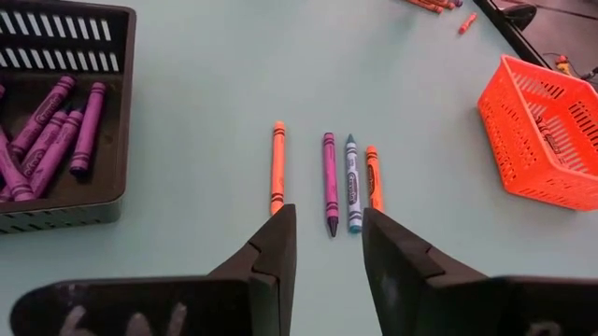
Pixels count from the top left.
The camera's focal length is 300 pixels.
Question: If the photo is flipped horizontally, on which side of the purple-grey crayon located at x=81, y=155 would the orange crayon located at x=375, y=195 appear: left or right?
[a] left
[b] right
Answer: a

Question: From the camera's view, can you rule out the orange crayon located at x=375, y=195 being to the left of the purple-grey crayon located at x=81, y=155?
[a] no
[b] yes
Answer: b

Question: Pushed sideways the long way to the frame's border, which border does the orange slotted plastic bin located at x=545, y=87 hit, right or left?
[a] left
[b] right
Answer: a

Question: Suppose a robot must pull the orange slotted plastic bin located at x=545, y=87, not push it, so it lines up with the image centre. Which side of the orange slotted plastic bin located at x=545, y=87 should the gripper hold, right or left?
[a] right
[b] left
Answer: b

